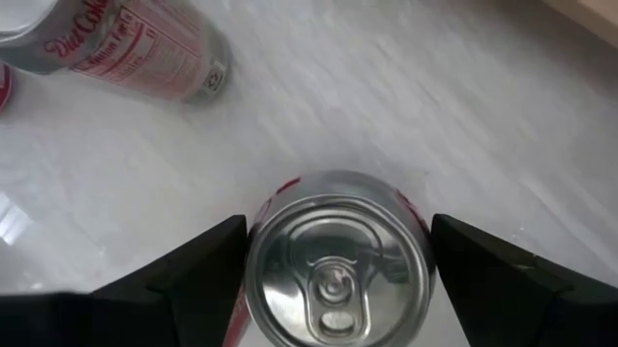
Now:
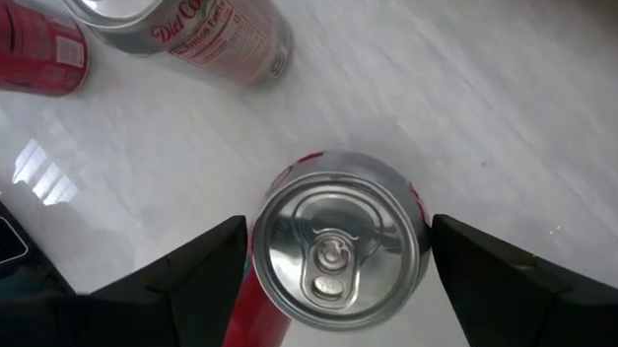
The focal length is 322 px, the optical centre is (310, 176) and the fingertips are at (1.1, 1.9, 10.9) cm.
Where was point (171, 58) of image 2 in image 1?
[77, 75]
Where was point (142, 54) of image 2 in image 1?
[40, 71]
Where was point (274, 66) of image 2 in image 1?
[210, 81]
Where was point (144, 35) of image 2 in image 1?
[36, 51]
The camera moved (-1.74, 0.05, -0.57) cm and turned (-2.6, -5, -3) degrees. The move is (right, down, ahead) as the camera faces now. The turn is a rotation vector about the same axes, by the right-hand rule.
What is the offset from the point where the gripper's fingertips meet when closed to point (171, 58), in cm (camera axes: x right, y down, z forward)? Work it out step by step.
In image 1: (77, 75)
Lens distortion: small
Corrected for the turn = (77, 75) rotated by (2.6, 5, 3) degrees = (120, 54)
Shift in x = 120 − 171 = -51 px
Pixels from centre = 120 − 310 = -190 px
Depth = (focal length × move right − pixels from centre × move ahead) / shift = (322 × (-1.74) − (-190) × (-0.57)) / (-51) = (-560.28 − 108.3) / (-51) = -668.58 / (-51) = 13.1 cm
Right of the camera = (x − centre x) × depth / focal length = (171 − 310) × 13.1 / 322 = -5.7 cm
Down from the camera = (y − centre y) × depth / focal length = (58 − 176) × 13.1 / 322 = -4.8 cm
From the fingertips = (right, down, depth) − fingertips = (-5.7, -4.8, 13.1) − (1.1, 1.9, 10.9) = (-6.8, -6.7, 2.2) cm
Between the fingers? no
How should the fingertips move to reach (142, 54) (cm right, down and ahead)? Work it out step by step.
In image 1: (40, 71)
Lens distortion: small
Corrected for the turn = (40, 71) rotated by (2.6, 5, 3) degrees = (87, 49)
Shift in x = 87 − 142 = -55 px
Pixels from centre = 87 − 310 = -223 px
Depth = (focal length × move right − pixels from centre × move ahead) / shift = (322 × (-1.74) − (-223) × (-0.57)) / (-55) = (-560.28 − 127.11) / (-55) = -687.39 / (-55) = 12.5 cm
Right of the camera = (x − centre x) × depth / focal length = (142 − 310) × 12.5 / 322 = -6.5 cm
Down from the camera = (y − centre y) × depth / focal length = (54 − 176) × 12.5 / 322 = -4.7 cm
From the fingertips = (right, down, depth) − fingertips = (-6.5, -4.7, 12.5) − (1.1, 1.9, 10.9) = (-7.6, -6.6, 1.6) cm
Between the fingers? no
